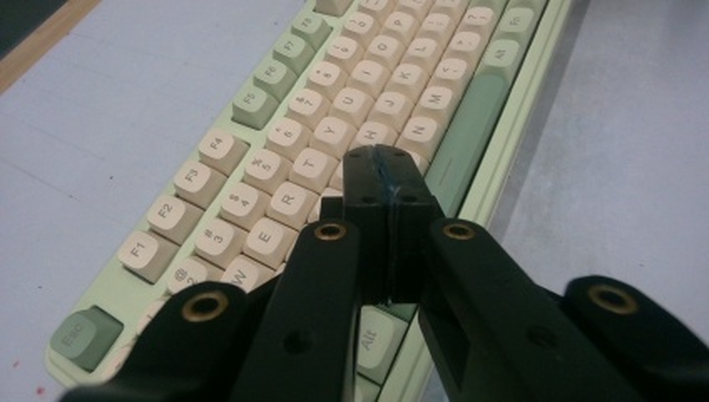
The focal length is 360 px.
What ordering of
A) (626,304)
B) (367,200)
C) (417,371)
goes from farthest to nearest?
(417,371) → (367,200) → (626,304)

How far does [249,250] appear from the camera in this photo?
0.148 m

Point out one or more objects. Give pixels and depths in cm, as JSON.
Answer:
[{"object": "green space bar", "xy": [469, 126], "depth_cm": 15.7}]

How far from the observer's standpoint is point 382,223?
0.285 feet

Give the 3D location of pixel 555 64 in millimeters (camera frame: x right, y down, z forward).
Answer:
(110, -75, 197)

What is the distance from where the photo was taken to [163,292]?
0.147 meters

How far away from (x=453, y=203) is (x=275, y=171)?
77 mm

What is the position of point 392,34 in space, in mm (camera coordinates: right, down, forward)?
(19, -88, 190)

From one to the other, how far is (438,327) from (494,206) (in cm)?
9.1

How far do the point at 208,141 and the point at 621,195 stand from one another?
0.614ft

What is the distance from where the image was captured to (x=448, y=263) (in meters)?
0.070

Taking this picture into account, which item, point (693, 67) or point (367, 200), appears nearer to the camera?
point (367, 200)

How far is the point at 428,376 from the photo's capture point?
0.445ft

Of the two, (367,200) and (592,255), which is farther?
(592,255)

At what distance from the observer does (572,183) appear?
164mm

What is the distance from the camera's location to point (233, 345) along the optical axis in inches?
2.20

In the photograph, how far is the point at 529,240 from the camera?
6.17 inches

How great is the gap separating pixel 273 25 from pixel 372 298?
242mm
